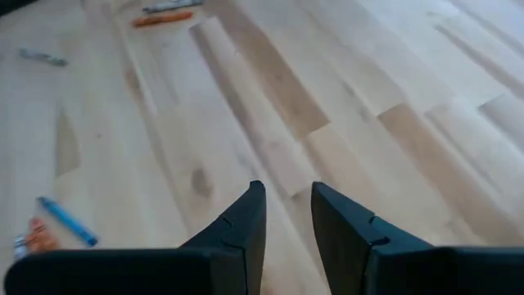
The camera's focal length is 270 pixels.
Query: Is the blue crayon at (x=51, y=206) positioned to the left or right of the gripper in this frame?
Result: left
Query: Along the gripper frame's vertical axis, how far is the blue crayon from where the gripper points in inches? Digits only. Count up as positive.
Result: -4
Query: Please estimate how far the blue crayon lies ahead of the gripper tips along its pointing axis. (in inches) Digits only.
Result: 6
